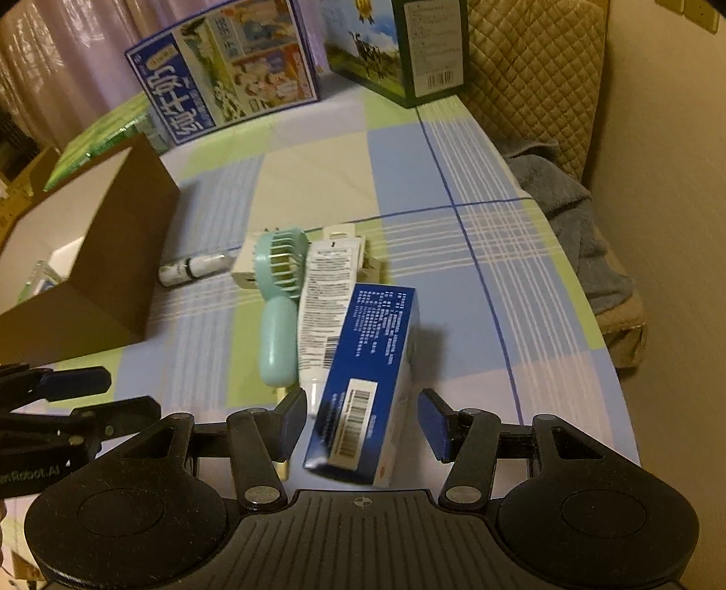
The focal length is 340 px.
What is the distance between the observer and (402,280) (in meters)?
0.299

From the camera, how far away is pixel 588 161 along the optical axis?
30.29 inches

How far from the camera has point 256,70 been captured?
446mm

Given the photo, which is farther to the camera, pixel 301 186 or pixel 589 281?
pixel 589 281

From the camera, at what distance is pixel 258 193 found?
1.318 feet

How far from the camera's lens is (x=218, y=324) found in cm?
30.6

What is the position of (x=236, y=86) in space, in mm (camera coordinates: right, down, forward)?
(-208, -348, 464)

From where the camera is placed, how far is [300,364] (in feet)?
0.787

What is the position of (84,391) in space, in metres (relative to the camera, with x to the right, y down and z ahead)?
(-0.186, 0.061, 0.166)

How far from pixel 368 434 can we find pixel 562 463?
0.399 ft

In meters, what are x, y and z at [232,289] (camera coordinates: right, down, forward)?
(-0.130, -0.006, 0.327)

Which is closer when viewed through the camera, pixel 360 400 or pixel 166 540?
pixel 166 540

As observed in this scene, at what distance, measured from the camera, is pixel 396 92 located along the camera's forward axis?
453mm

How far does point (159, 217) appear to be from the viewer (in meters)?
0.378

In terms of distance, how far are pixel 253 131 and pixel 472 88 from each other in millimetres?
426

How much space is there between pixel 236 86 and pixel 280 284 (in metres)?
0.421

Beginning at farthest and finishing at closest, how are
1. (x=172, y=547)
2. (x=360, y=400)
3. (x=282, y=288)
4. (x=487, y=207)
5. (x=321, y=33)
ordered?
(x=321, y=33)
(x=487, y=207)
(x=282, y=288)
(x=360, y=400)
(x=172, y=547)

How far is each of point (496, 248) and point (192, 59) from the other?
0.526m

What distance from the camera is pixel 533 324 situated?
25.4 centimetres

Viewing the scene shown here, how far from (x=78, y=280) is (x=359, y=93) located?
19.65 inches

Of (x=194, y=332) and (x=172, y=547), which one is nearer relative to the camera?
(x=172, y=547)

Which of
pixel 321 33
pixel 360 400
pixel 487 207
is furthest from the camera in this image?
pixel 321 33

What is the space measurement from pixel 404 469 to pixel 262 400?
0.405ft
